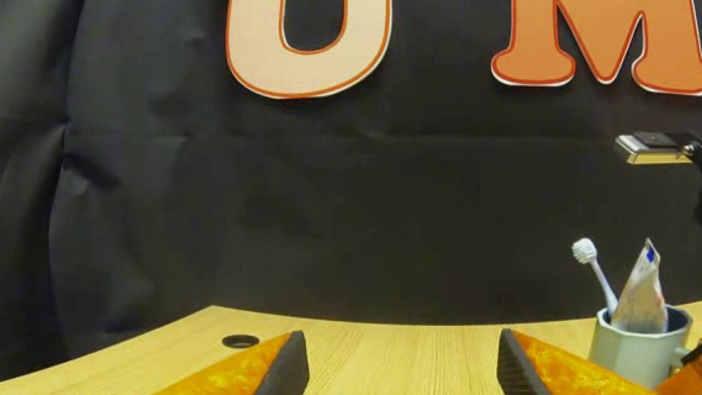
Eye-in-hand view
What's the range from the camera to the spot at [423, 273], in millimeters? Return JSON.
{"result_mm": 603}
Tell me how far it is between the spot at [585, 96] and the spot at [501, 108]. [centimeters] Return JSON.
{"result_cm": 13.1}
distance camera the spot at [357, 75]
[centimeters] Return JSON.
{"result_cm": 54.0}
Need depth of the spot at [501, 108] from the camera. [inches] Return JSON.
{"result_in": 20.1}
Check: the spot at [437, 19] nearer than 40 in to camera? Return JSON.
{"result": true}
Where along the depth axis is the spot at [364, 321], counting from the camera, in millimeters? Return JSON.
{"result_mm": 642}
